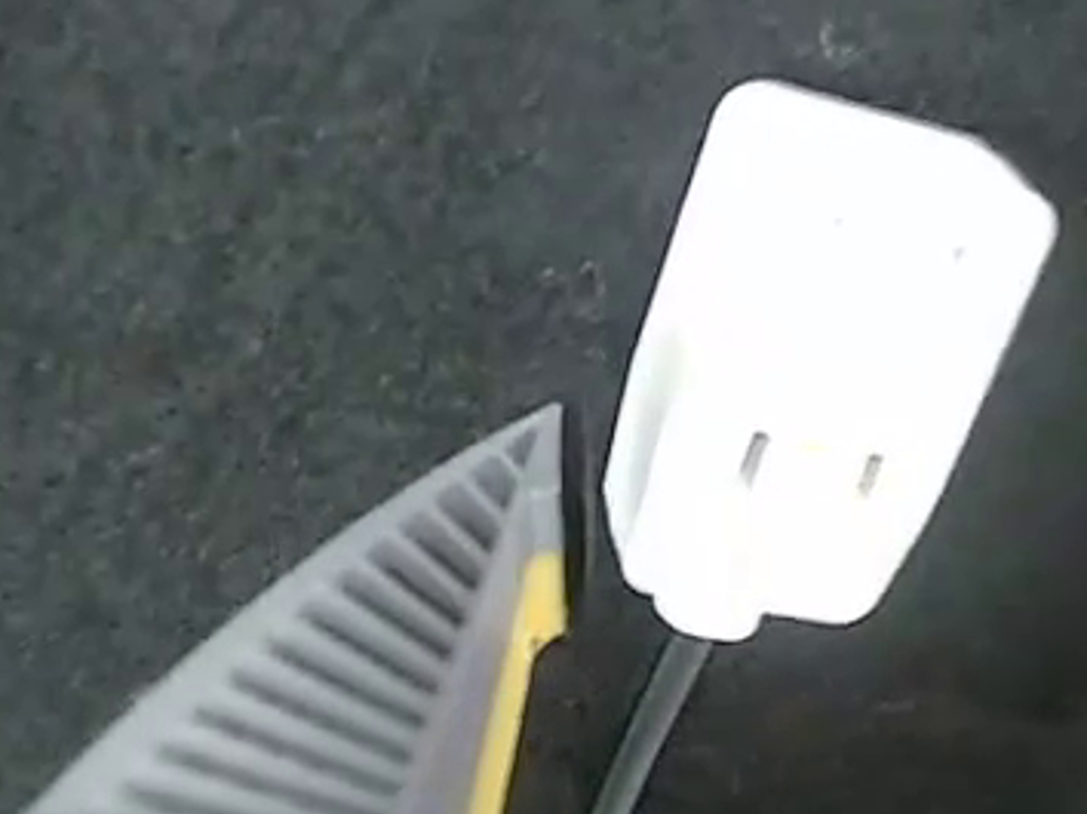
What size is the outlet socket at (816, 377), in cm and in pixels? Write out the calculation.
True size ≈ 5.5 cm
Endpoints: (729, 639), (903, 117)
Size in pixels = sqrt((903 - 729)^2 + (639 - 117)^2) = 550 px
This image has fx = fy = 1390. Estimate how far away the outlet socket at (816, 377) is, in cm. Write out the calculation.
Distance from the camera = focal length * true size / size in pixels = 1390 * 5.5 / 550 = 13.9 cm
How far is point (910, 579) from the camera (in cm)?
16.0
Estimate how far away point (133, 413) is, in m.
0.14
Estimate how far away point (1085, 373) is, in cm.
15.5
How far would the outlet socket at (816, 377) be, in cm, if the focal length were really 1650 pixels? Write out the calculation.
Distance from the camera = focal length * true size / size in pixels = 1650 * 5.5 / 550 = 16.5 cm
